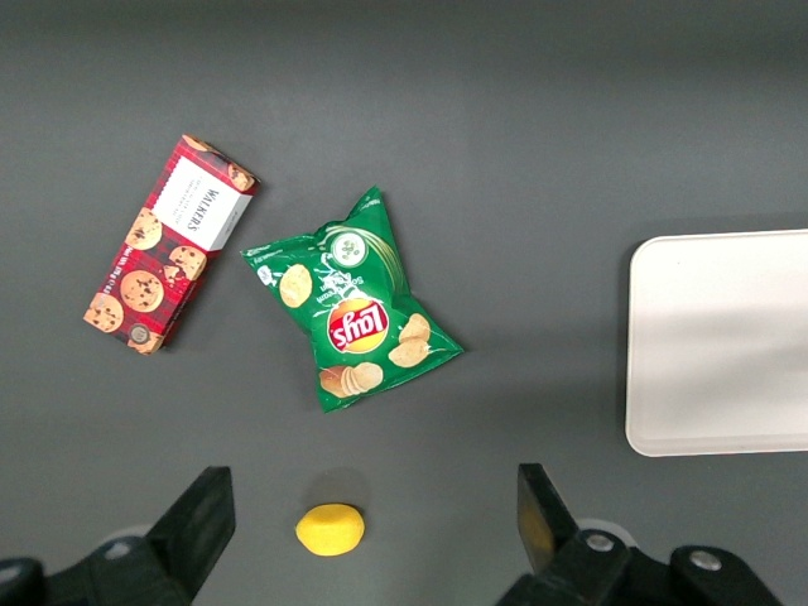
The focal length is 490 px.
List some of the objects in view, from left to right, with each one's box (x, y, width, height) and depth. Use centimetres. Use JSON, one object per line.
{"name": "red cookie box", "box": [83, 134, 177, 221], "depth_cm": 48.7}
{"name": "green chip bag", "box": [241, 187, 222, 225], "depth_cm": 49.9}
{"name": "yellow lemon", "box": [295, 504, 70, 53], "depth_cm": 56.0}
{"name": "white tray", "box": [626, 230, 182, 226], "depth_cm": 56.2}

